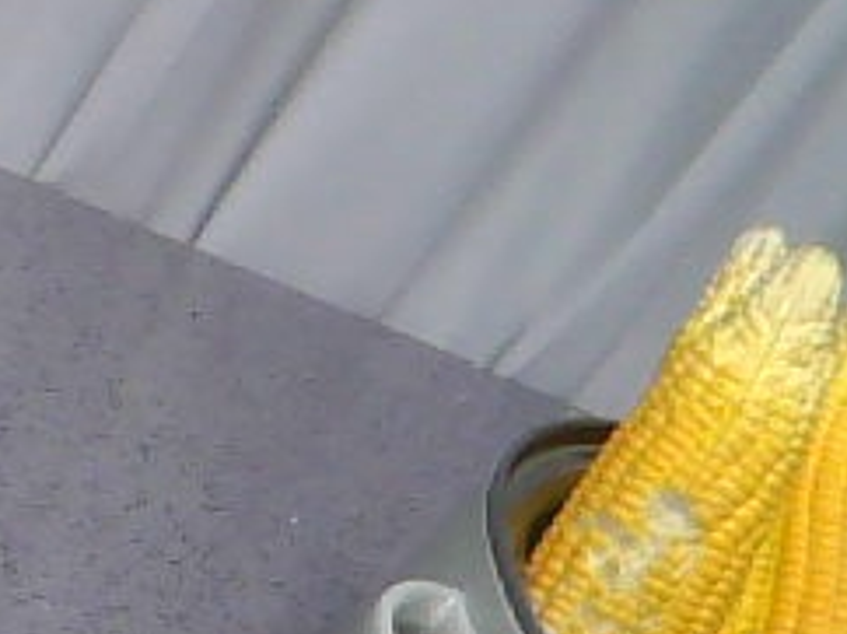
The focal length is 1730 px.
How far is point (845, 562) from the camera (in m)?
0.493
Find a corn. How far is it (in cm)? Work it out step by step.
Pixel: (638, 569)
Edges: (610, 439), (775, 531)
Apparent size = sqrt((775 - 610)^2 + (531 - 439)^2) = 189 px
Physical size ≈ 4.5 cm
Depth = focal length * physical size / apparent size = 1730 * 4.5 / 189 = 41.2 cm
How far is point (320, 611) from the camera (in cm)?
62.1
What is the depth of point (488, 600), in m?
0.406
